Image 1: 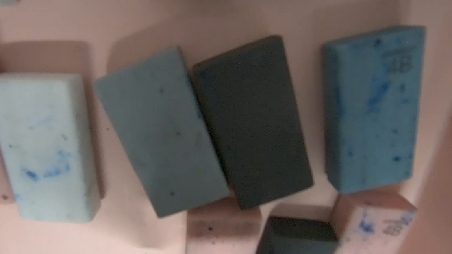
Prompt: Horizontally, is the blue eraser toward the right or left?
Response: right

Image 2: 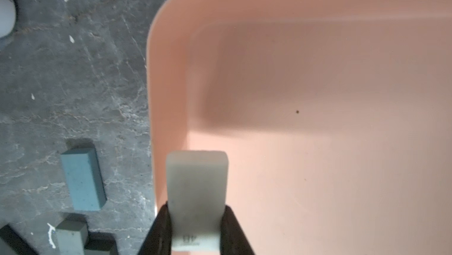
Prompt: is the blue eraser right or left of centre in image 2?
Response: left

